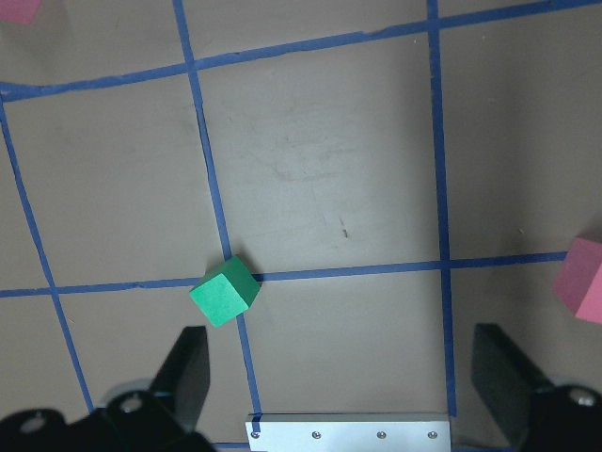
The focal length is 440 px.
Question: Give the depth of point [426, 344] relative to the camera. A rough figure will do.
Answer: ~500 mm

Question: Can you tell how far point [357, 434] is from the camera? A rough figure will do.
Answer: ~542 mm

Question: Pick the farther one: point [102, 170] or point [423, 15].
Answer: point [102, 170]

Question: Find the distance between point [352, 328] and the camera. A rough figure will do.
Answer: ~509 mm

Question: what is distance of point [11, 35] to the camera
A rough figure will do.
Answer: ~465 mm

Question: Work out how far point [358, 143] is from the camera's viewpoint. A rough figure will do.
Answer: ~444 mm

Question: How much distance lies between point [423, 15] and point [357, 434], point to point? A rough figure will do.
Answer: ~473 mm

